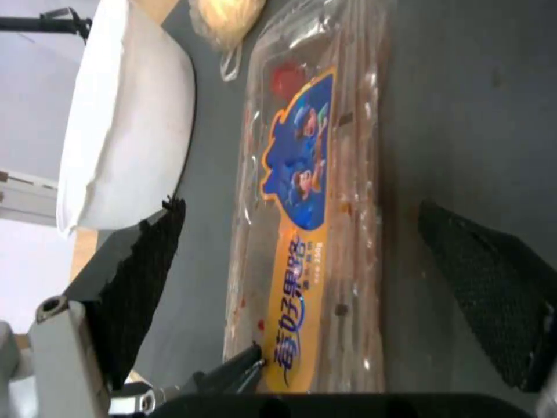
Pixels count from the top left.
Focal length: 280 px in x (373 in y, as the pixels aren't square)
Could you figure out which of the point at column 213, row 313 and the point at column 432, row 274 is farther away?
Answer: The point at column 213, row 313.
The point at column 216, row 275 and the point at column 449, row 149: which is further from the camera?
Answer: The point at column 216, row 275.
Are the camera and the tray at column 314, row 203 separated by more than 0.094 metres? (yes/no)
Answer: Yes.
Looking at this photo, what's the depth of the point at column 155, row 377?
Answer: 0.313 metres.
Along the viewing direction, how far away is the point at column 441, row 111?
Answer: 0.144 metres.
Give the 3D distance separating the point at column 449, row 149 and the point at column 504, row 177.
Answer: 0.025 metres.
